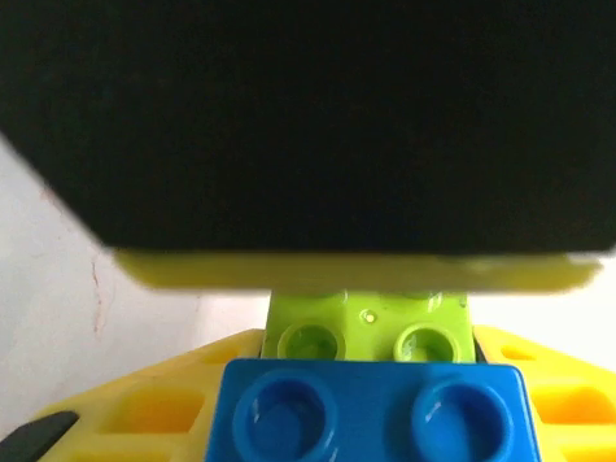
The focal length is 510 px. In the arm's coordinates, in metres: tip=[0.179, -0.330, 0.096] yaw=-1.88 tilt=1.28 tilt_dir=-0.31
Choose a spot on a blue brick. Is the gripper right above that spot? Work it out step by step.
Blue brick: at (374, 423)
Where the gripper would land: (369, 357)
Error right in the picture ≈ -0.001 m
Error up in the picture ≈ -0.026 m
Picture right, in the arm's axes = (cos(yaw), sin(yaw)) = (cos(-1.88), sin(-1.88)) = (-0.304, -0.953)
Picture up, in the arm's axes = (-sin(yaw), cos(yaw)) = (0.953, -0.304)
Move = error right × picture right + error up × picture up = -0.001 × (-0.304, -0.953) + (-0.026) × (0.953, -0.304) = (-0.024, 0.009) m
Target = tip + move = (0.179, -0.330) + (-0.024, 0.009) = (0.155, -0.321) m
Distance to move = √((-0.024)² + 0.009²) = 0.026 m
Lined up (within 0.02 m)? 0.026 ≥ 0.02, so no
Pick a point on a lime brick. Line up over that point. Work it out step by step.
Lime brick: at (367, 327)
Where the gripper would land: (369, 357)
Error right in the picture ≈ -0.001 m
Error up in the picture ≈ -0.007 m (measured parallel to the ground, though from here the point appears above the landing spot)
Picture right, in the arm's axes = (cos(yaw), sin(yaw)) = (cos(-1.88), sin(-1.88)) = (-0.304, -0.953)
Picture up, in the arm's axes = (-sin(yaw), cos(yaw)) = (0.953, -0.304)
Move = error right × picture right + error up × picture up = -0.001 × (-0.304, -0.953) + (-0.007) × (0.953, -0.304) = (-0.006, 0.003) m
Target = tip + move = (0.179, -0.330) + (-0.006, 0.003) = (0.173, -0.327) m
Distance to move = √((-0.006)² + 0.003²) = 0.007 m
Lined up before moving (within 0.02 m)? 0.007 < 0.02, so yes
